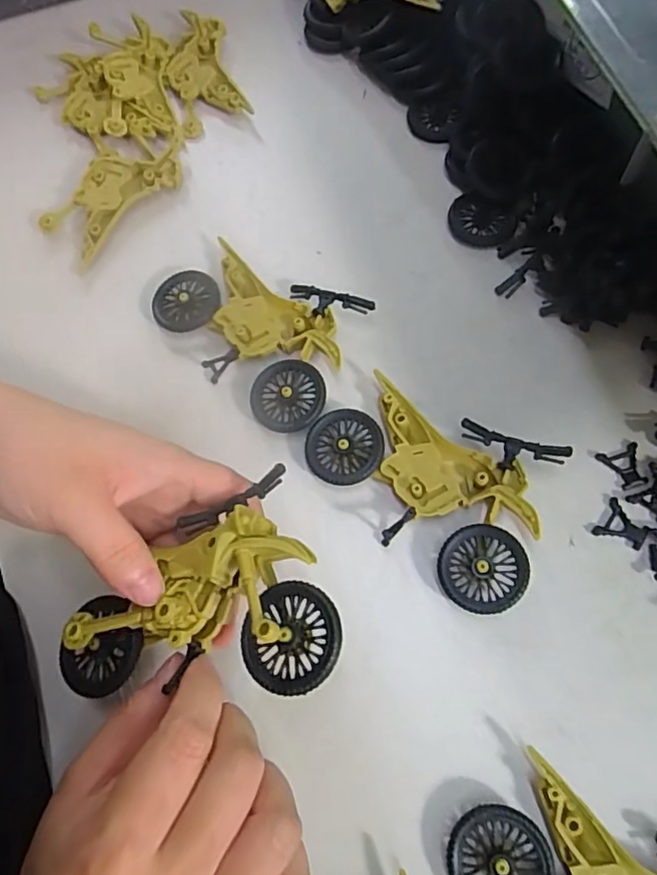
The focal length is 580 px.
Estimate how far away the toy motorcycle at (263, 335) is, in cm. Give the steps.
Opposite edges: (164, 281), (339, 369)
Physical size ≈ 10.4 cm
Size in pixels = √((339 - 164)² + (369 - 281)²) = 196 px
Depth = focal length × physical size / size in pixels = 580 × 10.4 / 196 = 30.8 cm
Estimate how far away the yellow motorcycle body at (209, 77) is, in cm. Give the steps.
Opposite edges: (182, 11), (191, 139)
Physical size ≈ 8.5 cm
Size in pixels = √((191 - 182)² + (139 - 11)²) = 128 px
Depth = focal length × physical size / size in pixels = 580 × 8.5 / 128 = 38.5 cm
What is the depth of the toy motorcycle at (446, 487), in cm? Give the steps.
Opposite edges: (305, 443), (540, 537)
Physical size ≈ 11.6 cm
Size in pixels = √((540 - 305)² + (537 - 443)²) = 253 px
Depth = focal length × physical size / size in pixels = 580 × 11.6 / 253 = 26.6 cm
